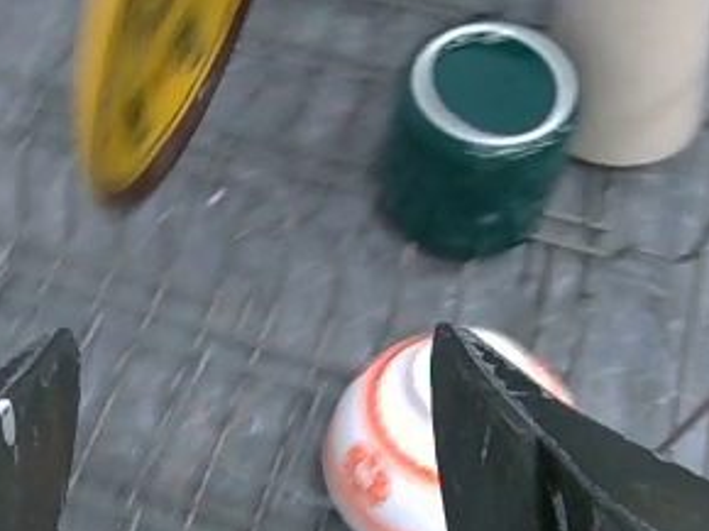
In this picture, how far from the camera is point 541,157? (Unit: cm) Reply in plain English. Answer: From the lens, point 541,157 is about 42.9 cm away.
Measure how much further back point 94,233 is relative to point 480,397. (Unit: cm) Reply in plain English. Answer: Behind point 480,397, at a greater camera distance, sits point 94,233, by 38.6 cm.
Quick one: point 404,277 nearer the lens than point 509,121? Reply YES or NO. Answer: NO
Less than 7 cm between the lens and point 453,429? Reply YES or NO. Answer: NO
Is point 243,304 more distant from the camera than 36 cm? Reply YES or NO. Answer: YES
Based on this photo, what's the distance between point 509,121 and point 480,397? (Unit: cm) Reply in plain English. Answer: Measured in 3D, the distance from point 509,121 to point 480,397 is 32.3 cm.
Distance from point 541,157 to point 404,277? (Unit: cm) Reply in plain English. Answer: The straight-line distance between point 404,277 and point 541,157 is 10.2 cm.
